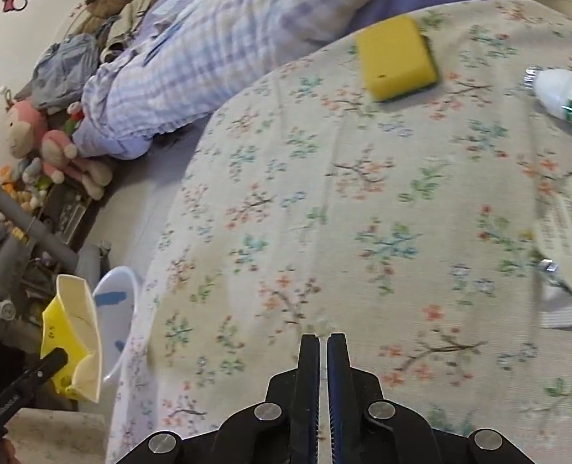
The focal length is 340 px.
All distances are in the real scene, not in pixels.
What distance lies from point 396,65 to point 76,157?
5.501 ft

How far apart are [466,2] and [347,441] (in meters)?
0.378

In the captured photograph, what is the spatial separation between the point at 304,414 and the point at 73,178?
1881 mm

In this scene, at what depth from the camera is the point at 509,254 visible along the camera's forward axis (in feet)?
0.549

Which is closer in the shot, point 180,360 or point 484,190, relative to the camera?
point 484,190

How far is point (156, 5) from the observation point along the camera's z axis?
4.002 ft

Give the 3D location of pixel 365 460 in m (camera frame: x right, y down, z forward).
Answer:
(0.016, 0.050, 0.061)

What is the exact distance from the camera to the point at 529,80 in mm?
179

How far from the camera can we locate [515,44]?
21.7cm

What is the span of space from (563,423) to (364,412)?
134 mm

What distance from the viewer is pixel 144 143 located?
1.147m

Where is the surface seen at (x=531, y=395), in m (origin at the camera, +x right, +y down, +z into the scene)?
(0.124, 0.083, 0.126)

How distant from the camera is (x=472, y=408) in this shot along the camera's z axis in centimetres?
14.2

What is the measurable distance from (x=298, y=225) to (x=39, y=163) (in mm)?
1723

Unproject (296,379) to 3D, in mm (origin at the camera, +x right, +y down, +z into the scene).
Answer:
(2, 42, 91)

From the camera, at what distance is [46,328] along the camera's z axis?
268 millimetres

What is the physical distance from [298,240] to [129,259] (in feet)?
3.600

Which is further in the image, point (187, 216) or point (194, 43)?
point (194, 43)

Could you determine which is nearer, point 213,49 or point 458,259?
point 458,259

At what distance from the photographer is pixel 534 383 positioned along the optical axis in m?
0.128

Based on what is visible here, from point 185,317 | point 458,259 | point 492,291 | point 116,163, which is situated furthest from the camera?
point 116,163

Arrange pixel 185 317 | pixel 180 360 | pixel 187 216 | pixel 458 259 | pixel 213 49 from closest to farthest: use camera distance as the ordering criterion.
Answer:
pixel 458 259 < pixel 180 360 < pixel 185 317 < pixel 187 216 < pixel 213 49

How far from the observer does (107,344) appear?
0.518 meters
